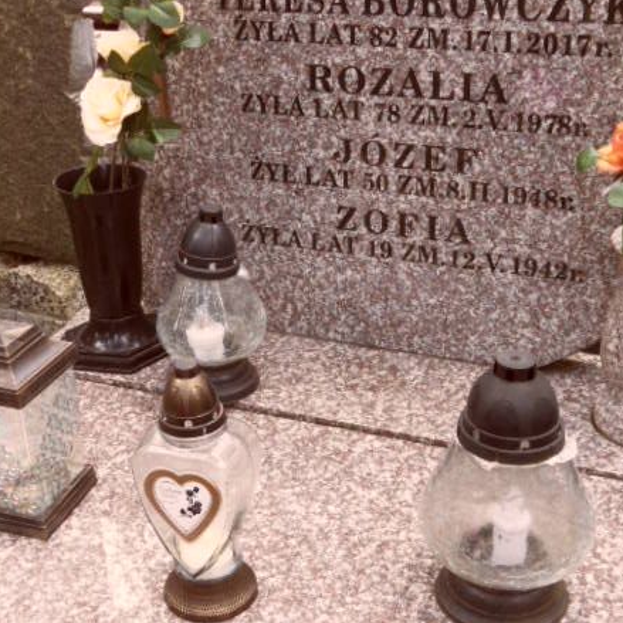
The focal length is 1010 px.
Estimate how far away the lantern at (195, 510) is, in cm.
102.3
